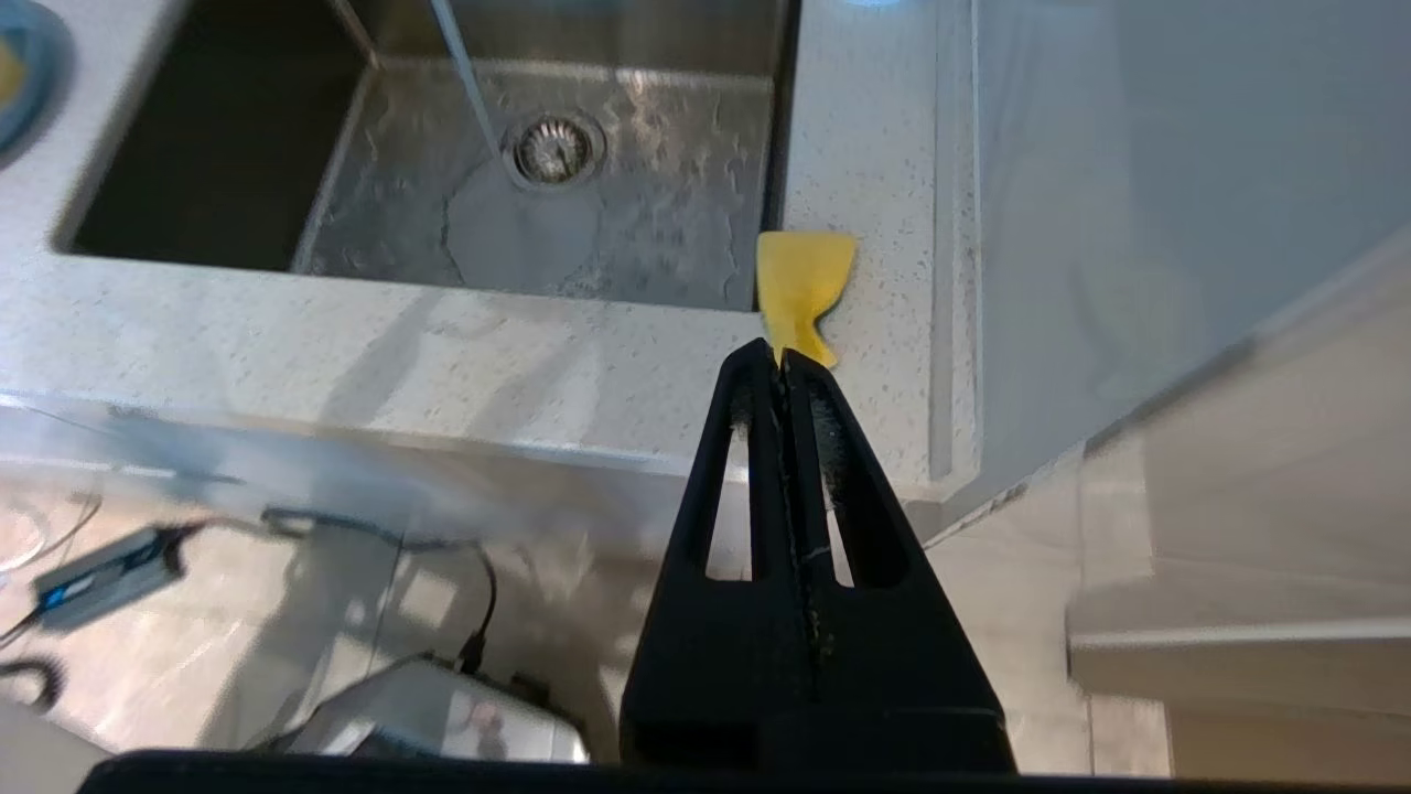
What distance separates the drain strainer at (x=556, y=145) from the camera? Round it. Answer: Approximately 77 cm.
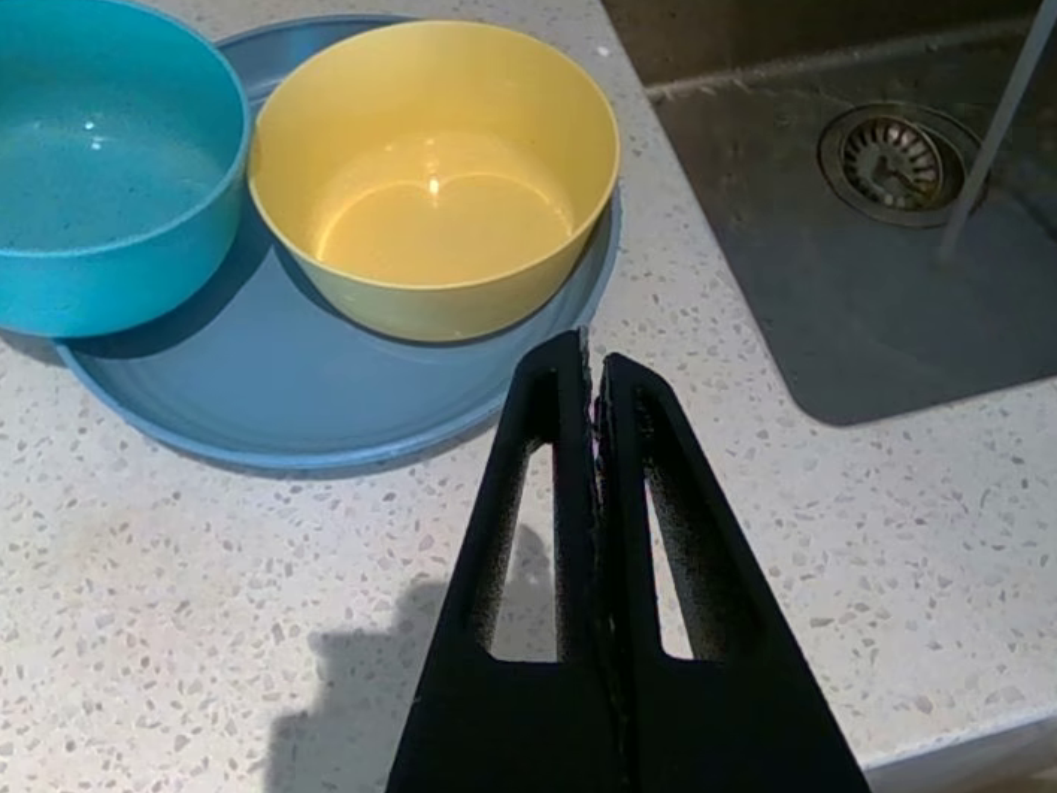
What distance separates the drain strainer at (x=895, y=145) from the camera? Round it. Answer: Approximately 66 cm.
